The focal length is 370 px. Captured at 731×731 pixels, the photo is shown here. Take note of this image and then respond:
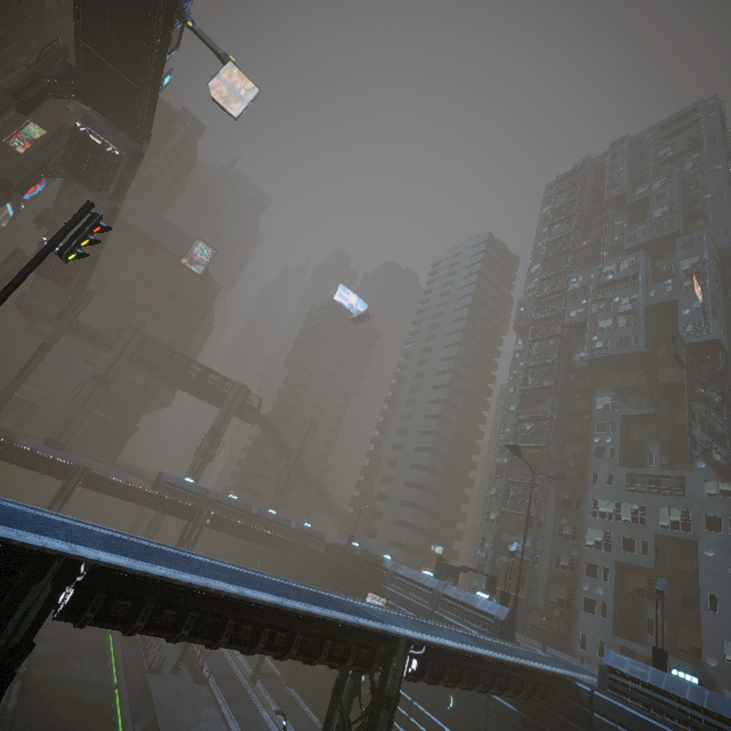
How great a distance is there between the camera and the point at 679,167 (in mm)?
51750

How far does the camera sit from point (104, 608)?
33.2ft

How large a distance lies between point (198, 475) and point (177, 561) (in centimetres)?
4527

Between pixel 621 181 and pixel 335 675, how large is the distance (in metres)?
74.5

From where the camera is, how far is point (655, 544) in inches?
1293

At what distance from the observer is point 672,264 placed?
45031 millimetres

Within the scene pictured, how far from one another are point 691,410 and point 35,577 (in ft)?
154

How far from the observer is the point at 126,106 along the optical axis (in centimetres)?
2927

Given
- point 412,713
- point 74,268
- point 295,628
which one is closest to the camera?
point 295,628

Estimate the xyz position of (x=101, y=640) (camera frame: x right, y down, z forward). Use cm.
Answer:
(-2485, 2581, 3434)

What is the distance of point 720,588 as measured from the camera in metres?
28.4

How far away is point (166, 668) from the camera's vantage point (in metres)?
31.4

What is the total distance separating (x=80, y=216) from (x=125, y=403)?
56.5 metres

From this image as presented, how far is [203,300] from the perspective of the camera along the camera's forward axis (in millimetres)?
71625

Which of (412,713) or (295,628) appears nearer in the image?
(295,628)

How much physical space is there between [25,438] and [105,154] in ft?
117

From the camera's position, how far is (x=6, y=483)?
247 ft

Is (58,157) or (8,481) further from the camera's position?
(8,481)

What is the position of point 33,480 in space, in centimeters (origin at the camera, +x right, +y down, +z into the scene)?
(-7053, 2440, 7769)

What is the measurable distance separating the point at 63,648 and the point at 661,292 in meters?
67.6

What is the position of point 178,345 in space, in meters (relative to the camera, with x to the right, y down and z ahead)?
(-34.55, -3.70, 67.62)

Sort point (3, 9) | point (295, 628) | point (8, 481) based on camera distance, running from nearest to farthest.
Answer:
point (295, 628) → point (3, 9) → point (8, 481)

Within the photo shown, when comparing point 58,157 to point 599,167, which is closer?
point 58,157
